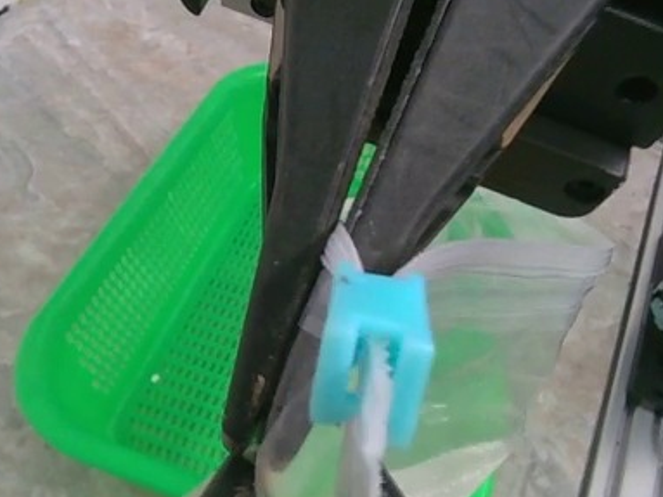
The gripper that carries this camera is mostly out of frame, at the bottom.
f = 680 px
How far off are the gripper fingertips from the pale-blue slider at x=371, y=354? 3.2 cm.
